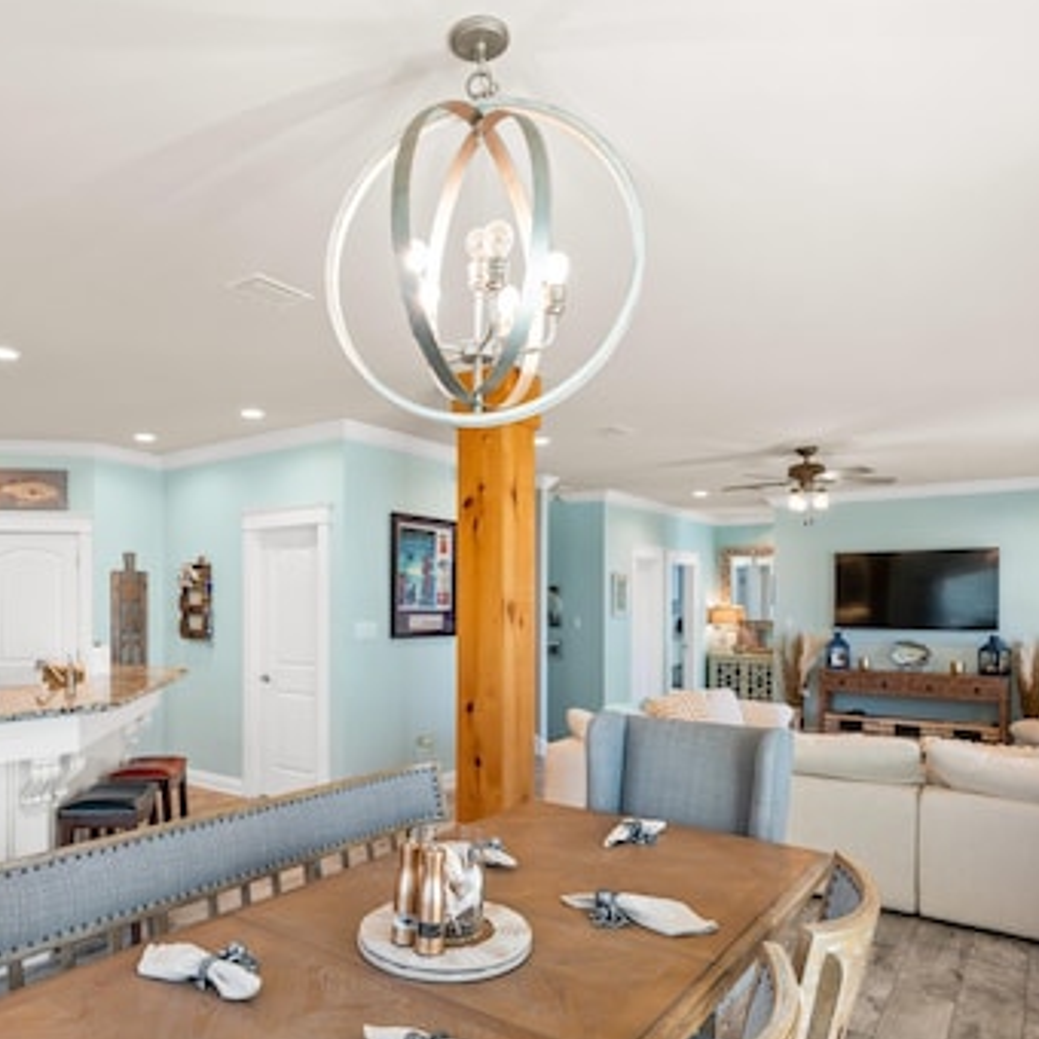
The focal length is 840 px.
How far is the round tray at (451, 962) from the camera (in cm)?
134.1
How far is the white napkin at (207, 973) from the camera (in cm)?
127.5
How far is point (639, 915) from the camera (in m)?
1.53
